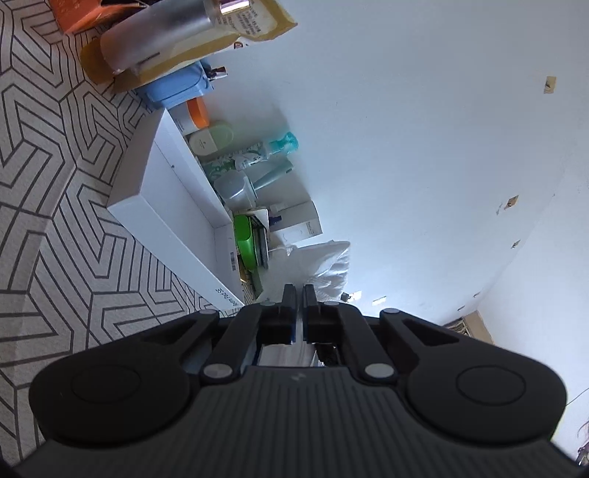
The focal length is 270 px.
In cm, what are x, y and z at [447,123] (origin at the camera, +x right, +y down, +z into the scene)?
(42.7, -29.5, 65.6)

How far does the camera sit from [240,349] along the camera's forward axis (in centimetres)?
6.8

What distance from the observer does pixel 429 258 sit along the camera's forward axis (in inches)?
48.64

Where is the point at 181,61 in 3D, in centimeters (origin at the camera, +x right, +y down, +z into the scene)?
(-13.1, -18.8, 24.9)

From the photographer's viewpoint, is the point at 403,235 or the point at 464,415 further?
the point at 403,235

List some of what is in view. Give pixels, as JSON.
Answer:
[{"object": "patterned tablecloth", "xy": [55, 206]}, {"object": "bag", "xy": [324, 265]}]

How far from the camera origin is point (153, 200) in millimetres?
305

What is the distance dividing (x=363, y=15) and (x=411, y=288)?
1404 mm

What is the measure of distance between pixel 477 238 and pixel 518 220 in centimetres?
40.2

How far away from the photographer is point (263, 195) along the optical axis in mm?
689

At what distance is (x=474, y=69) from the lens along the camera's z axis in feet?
1.753

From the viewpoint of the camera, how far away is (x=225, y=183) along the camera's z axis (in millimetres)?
544

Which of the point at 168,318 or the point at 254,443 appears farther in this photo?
the point at 168,318

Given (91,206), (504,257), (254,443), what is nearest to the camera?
(254,443)

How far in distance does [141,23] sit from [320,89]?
402mm

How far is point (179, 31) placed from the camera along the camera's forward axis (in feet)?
0.683

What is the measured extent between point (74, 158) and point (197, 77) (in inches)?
8.22

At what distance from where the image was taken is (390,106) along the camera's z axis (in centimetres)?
58.4
